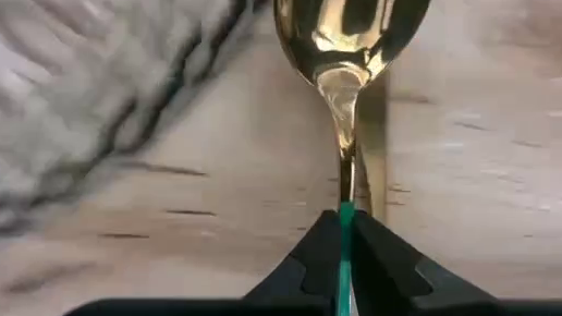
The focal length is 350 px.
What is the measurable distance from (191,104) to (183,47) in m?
0.017

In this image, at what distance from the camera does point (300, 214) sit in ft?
0.405

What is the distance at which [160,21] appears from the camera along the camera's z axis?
0.110 metres

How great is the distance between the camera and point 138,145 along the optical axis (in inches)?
4.64

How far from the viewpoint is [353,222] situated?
0.302 feet

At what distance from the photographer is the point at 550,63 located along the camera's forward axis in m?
0.111

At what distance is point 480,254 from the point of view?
0.125m

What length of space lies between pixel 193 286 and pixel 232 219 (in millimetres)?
29

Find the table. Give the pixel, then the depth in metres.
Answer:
[503, 160], 0.118 metres

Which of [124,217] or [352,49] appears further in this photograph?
[124,217]

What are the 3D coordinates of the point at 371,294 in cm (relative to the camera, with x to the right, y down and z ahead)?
(2.0, 3.0, 7.5)

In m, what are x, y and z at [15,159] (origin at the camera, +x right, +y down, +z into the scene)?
(-0.084, 0.001, 0.118)

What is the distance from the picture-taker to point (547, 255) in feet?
0.411

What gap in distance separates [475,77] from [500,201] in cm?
4.6

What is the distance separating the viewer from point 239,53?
11.1 centimetres

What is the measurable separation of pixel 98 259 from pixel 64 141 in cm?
4.2

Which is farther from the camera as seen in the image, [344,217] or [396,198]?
[396,198]
